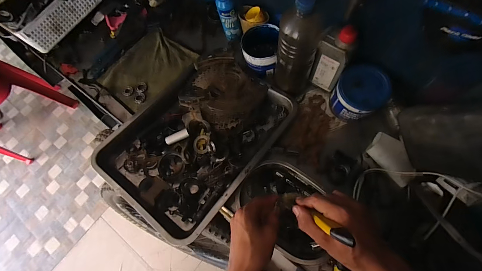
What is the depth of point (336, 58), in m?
0.522
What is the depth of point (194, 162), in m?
0.514
